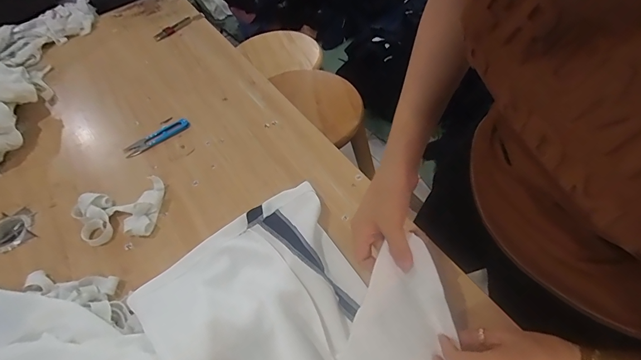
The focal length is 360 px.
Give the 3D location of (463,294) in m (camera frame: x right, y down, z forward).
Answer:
(0.174, 0.140, 0.441)

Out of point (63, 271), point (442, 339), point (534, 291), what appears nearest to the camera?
point (442, 339)

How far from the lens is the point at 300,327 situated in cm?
41.5

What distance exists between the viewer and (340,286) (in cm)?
45.8

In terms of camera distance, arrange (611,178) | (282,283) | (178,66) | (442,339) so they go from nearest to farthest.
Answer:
(611,178) → (442,339) → (282,283) → (178,66)

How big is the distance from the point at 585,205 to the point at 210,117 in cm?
59.4

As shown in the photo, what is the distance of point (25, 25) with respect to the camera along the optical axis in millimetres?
834

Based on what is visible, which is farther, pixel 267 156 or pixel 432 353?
pixel 267 156

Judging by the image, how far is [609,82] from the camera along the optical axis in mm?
177

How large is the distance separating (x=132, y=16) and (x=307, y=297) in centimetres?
85.5

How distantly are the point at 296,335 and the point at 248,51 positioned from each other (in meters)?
0.925

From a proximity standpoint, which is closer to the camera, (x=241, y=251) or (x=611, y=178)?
(x=611, y=178)

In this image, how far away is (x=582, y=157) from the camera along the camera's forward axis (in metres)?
0.190

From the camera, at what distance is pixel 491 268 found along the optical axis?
0.626 meters

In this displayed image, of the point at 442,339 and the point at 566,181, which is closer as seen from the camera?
the point at 566,181

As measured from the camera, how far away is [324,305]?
0.434 m

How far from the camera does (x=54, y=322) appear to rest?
1.336 ft

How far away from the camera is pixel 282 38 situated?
1134mm

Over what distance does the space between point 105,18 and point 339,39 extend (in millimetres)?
1306

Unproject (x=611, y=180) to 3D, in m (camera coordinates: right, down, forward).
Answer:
(0.144, 0.000, 0.179)

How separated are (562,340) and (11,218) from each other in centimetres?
75.2

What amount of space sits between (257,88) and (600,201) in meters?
0.609

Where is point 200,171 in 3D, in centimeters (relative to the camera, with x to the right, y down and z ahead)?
(-19.5, -1.4, 59.0)
